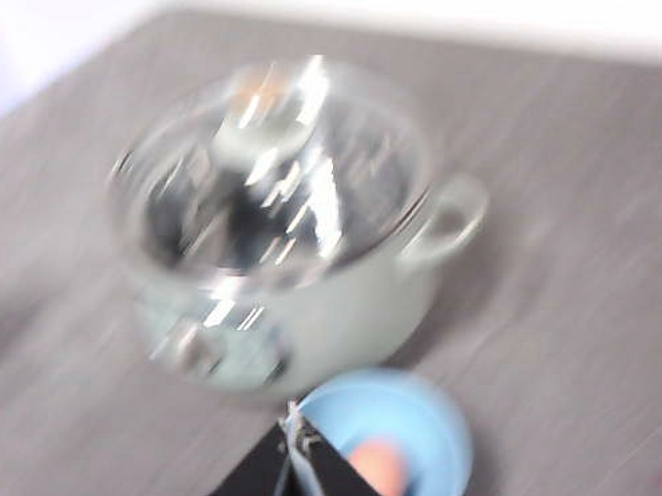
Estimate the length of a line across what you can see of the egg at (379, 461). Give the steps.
Real size ≈ 4.0 cm
Opposite edges: (361, 443), (406, 488)
Apparent size = sqrt((406 - 361)^2 + (488 - 443)^2) = 64 px
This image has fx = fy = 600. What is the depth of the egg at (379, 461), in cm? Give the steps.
Distance from the camera = focal length * real size / apparent size = 600 * 4.0 / 64 = 37.5 cm
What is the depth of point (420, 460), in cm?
40.4
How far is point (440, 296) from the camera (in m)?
0.516
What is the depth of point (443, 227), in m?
0.407
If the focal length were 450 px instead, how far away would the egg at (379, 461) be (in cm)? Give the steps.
Distance from the camera = focal length * real size / apparent size = 450 * 4.0 / 64 = 28.1 cm
